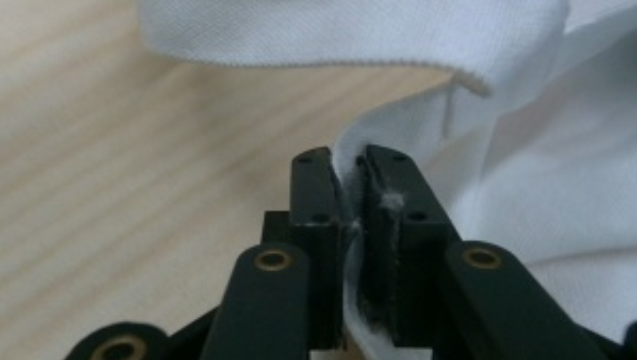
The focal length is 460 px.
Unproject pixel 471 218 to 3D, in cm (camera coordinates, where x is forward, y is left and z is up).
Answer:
(15.6, -5.1, -1.3)

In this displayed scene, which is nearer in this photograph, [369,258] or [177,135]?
[369,258]

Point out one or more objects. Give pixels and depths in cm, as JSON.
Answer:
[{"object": "flat woven strap", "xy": [339, 20], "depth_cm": 9.1}]

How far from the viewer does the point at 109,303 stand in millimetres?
112

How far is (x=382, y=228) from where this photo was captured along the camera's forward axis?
86 mm

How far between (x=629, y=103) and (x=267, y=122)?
14.8 cm

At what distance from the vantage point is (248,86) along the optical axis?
0.444 feet

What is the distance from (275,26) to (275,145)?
4.4cm

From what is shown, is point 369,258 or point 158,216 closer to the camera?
point 369,258

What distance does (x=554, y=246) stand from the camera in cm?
15.8

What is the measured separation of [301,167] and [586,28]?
13.8cm

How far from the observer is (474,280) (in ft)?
0.219

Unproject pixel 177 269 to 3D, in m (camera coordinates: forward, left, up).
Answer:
(0.117, 0.036, -0.022)

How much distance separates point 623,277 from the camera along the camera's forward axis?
0.503 ft

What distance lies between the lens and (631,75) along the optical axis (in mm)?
185

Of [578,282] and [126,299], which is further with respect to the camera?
[578,282]

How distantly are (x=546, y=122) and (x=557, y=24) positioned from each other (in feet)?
0.271

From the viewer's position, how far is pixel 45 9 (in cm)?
14.0
